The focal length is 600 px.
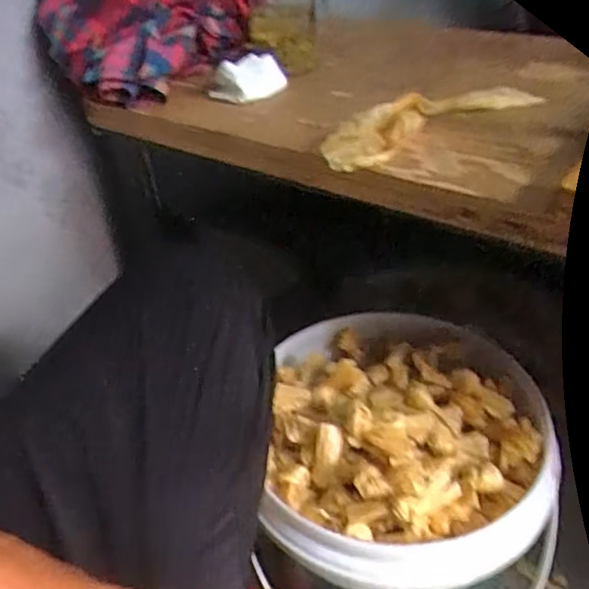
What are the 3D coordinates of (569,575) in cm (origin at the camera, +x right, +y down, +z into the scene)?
(30.0, 30.7, 65.2)

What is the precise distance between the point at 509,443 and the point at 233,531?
0.737 feet

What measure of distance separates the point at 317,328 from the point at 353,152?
0.215m

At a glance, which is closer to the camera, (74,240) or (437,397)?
(437,397)

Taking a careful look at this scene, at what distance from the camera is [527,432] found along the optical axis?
0.469 meters

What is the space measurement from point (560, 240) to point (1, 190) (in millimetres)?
570

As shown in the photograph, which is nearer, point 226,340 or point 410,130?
point 226,340

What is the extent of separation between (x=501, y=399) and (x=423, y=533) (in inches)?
5.67

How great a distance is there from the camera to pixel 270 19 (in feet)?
2.090

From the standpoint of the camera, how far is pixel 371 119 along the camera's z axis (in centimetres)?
46.2

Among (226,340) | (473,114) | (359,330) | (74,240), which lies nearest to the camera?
(226,340)

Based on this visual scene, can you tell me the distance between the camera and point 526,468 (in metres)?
0.466

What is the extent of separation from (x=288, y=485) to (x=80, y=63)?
444 mm

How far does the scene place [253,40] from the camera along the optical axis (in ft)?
2.171

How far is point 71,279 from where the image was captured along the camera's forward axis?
2.274ft

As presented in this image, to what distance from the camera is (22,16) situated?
1.928 feet

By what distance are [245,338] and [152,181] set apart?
0.903 feet

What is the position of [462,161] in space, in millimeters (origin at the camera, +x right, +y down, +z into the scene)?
(125, -99, 446)

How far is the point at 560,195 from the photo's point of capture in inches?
14.26

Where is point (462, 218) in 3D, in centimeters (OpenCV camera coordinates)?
(11.5, -5.2, 40.8)

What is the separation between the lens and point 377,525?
1.454ft

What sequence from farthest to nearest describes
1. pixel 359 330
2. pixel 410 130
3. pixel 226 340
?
pixel 359 330
pixel 410 130
pixel 226 340

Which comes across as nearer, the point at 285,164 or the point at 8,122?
the point at 285,164
